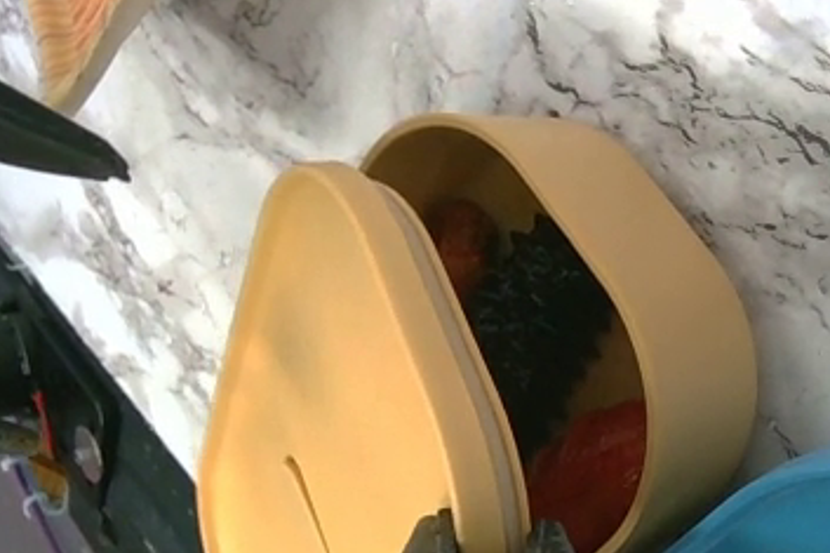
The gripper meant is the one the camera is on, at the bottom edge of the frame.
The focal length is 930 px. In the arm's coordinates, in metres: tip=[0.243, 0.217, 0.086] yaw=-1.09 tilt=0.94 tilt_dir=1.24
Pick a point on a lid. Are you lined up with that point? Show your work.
Lid: at (356, 424)
Where the gripper would land if lowered straight down: (752, 443)
Error right in the image ~ -0.040 m
Error up in the image ~ 0.012 m
Image right, in the arm's axes = (cos(yaw), sin(yaw)) = (cos(-1.09), sin(-1.09)) = (0.462, -0.887)
Image up, in the arm's axes = (-sin(yaw), cos(yaw)) = (0.887, 0.462)
Move = error right * image right + error up * image up = -0.040 * (0.462, -0.887) + 0.012 * (0.887, 0.462) = (-0.008, 0.041) m
Target = tip + move = (0.243, 0.217) + (-0.008, 0.041) = (0.235, 0.258) m
Length of the move = sqrt((-0.008)**2 + 0.041**2) = 0.042 m
Lined up (within 0.02 m)? 0.042 >= 0.02, so no
